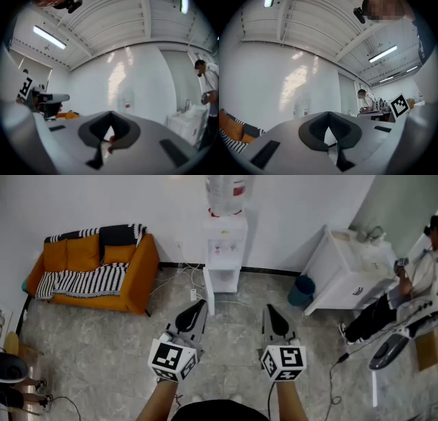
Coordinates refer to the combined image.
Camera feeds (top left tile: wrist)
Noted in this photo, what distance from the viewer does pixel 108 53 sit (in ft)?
5.311

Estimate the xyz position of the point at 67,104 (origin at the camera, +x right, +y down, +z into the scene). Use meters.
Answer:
(-2.135, 0.900, 2.066)

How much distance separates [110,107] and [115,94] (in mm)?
315

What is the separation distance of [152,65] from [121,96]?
1009 mm

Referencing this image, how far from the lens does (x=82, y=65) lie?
7.362 ft

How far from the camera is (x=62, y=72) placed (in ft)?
7.186

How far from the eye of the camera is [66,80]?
235.3 cm

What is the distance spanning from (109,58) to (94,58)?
28.07 inches

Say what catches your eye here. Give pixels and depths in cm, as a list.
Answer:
- dispenser (124,104): 80.8 cm

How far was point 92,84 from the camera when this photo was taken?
62.70 inches

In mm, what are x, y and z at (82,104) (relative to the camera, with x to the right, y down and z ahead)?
(-963, 613, 1613)

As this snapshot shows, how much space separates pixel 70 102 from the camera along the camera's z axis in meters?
2.037

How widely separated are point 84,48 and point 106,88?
4.814ft

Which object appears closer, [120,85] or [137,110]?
[137,110]

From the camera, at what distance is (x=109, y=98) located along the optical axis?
48.38 inches

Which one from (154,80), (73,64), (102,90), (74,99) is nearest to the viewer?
(154,80)

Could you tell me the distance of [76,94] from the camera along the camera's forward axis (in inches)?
74.68

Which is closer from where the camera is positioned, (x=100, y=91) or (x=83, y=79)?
(x=100, y=91)
